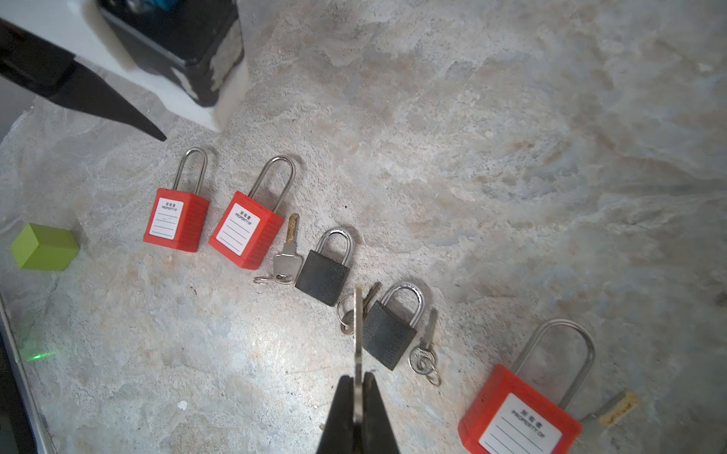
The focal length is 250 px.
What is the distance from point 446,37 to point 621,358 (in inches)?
9.08

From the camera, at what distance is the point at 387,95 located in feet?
0.668

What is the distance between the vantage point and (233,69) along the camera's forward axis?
0.323ft

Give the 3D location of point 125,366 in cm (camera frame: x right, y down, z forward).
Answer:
(-19.9, 10.1, 22.5)

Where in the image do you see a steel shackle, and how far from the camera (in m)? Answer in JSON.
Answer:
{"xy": [419, 303], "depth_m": 0.165}

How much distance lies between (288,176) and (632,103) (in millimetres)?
237

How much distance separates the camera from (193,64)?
0.274ft

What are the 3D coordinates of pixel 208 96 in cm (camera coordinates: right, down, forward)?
(-5.1, -4.9, 9.2)

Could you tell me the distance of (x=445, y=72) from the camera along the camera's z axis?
19.5cm

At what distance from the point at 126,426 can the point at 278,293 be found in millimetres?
171

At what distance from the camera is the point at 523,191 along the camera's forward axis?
168 mm

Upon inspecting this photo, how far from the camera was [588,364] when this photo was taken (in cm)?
14.4

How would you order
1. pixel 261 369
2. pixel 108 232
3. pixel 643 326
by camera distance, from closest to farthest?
pixel 643 326 < pixel 261 369 < pixel 108 232

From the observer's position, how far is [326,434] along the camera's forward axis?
66 mm

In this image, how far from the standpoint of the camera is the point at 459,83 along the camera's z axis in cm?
19.1

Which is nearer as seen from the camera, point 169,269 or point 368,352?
point 368,352

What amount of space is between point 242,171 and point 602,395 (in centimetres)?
28.6

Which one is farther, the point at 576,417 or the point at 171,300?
the point at 171,300

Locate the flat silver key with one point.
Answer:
[357,326]
